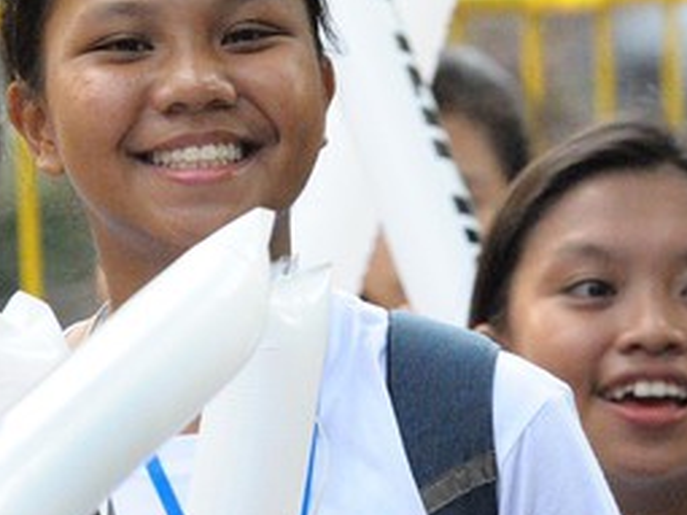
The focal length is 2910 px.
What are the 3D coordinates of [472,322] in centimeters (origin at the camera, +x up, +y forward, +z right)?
(-8, 368, 16)

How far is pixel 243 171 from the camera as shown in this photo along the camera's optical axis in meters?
2.83

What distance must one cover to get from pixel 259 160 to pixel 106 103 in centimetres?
16

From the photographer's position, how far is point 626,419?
11.4 ft

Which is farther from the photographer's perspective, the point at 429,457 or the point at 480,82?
the point at 480,82

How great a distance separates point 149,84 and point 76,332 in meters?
0.29

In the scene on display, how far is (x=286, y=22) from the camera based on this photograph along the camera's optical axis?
2891 millimetres

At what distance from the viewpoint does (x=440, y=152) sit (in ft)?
13.9

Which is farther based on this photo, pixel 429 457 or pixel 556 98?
pixel 556 98

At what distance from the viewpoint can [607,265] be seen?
139 inches

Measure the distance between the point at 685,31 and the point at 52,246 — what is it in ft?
8.61

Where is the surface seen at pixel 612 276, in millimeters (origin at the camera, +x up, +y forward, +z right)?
(-23, 3524, 326)

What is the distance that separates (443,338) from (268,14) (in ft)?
1.24

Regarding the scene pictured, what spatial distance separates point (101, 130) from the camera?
2.86m

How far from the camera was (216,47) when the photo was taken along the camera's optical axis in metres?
2.87

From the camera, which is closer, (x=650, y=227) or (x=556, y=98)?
(x=650, y=227)

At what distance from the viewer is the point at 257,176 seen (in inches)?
112

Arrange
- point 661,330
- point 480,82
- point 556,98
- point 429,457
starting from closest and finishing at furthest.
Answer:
1. point 429,457
2. point 661,330
3. point 480,82
4. point 556,98

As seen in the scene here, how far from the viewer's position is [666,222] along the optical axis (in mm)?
3538

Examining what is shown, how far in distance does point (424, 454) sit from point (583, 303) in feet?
2.87

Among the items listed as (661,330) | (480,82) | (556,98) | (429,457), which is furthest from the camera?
(556,98)

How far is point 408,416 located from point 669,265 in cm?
89

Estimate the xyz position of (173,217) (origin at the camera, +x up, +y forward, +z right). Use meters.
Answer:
(0.04, 2.83, -0.17)
